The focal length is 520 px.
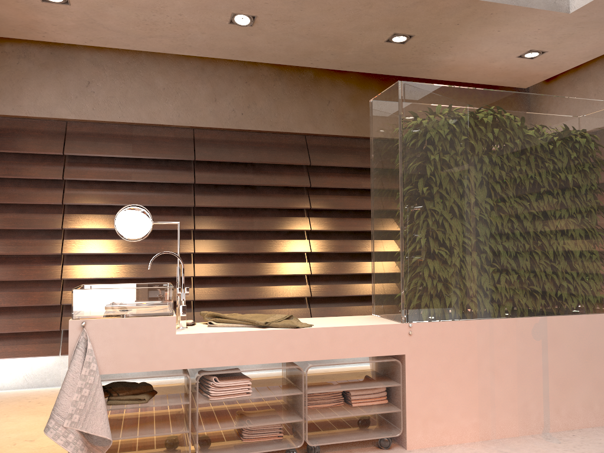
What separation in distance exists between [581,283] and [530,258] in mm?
355

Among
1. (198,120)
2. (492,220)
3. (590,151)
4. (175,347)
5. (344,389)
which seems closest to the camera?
(175,347)

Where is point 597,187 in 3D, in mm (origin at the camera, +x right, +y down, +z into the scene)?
(1652, -216, 2921)

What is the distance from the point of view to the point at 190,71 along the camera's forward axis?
14.3ft

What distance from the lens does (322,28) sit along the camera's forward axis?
11.9 ft

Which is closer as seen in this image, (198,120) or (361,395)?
(361,395)

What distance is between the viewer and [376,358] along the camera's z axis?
8.38 feet

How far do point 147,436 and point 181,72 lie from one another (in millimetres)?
3044

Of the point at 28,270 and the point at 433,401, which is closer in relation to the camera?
the point at 433,401

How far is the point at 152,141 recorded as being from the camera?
423 centimetres

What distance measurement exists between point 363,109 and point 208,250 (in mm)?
1903

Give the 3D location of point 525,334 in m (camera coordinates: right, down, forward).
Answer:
(1.17, 0.57, 2.74)

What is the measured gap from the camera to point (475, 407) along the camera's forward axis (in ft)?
8.67

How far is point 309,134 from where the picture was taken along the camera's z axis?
4662mm

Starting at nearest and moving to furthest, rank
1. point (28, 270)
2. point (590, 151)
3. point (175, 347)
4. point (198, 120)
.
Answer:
1. point (175, 347)
2. point (590, 151)
3. point (28, 270)
4. point (198, 120)

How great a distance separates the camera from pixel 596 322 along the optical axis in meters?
2.88

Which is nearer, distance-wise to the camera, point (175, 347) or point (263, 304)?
point (175, 347)

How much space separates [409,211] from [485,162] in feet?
1.68

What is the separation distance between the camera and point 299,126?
459 cm

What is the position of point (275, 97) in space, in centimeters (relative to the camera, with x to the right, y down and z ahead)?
(-23, -112, 454)

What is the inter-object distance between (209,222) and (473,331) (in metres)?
2.37

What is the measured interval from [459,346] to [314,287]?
201 cm

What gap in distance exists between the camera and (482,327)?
2675 millimetres
